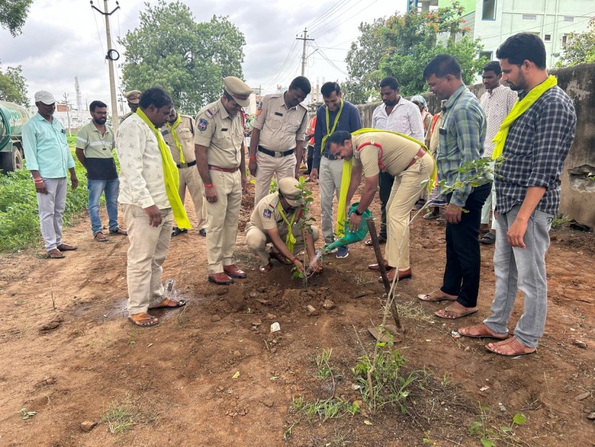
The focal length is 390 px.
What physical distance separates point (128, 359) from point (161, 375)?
35 cm

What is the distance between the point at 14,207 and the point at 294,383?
19.3 feet

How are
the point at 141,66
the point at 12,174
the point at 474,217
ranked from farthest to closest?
the point at 141,66 > the point at 12,174 > the point at 474,217

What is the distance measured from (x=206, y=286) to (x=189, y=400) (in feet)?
5.76

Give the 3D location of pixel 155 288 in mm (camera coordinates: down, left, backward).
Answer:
(582, 1271, -3488)

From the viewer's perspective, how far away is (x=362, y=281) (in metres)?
3.94

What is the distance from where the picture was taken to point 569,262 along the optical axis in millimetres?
4250

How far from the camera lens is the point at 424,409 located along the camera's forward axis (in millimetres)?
2182

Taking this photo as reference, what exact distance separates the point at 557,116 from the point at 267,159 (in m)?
3.01

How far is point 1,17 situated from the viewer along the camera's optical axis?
1362cm

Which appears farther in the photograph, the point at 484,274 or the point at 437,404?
the point at 484,274

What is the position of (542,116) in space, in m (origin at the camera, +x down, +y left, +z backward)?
(-0.61, -1.39, -2.21)

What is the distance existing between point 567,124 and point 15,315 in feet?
14.9

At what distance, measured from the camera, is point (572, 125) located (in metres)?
2.19

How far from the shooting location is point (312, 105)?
2177cm

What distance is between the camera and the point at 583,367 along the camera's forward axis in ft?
8.12

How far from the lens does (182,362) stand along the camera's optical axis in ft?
8.72

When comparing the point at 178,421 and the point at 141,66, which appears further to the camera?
the point at 141,66

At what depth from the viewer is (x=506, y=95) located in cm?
450

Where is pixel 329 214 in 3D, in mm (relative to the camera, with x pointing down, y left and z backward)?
(-108, -387, -4734)

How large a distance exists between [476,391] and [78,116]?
70.9m

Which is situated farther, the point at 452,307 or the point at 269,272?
the point at 269,272

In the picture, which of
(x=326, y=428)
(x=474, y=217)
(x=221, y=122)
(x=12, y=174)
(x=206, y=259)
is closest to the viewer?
(x=326, y=428)
